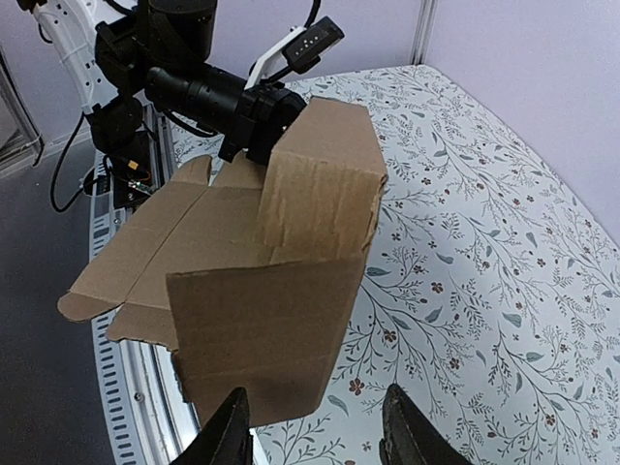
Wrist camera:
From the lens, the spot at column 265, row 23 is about 25 inches away.
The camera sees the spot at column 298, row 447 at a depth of 12 inches.
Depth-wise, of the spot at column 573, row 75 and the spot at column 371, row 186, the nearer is the spot at column 371, row 186.
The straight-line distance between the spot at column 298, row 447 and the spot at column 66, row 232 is 19 inches.
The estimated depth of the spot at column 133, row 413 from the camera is 12 inches.
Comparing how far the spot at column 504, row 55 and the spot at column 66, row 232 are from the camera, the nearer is the spot at column 66, row 232.
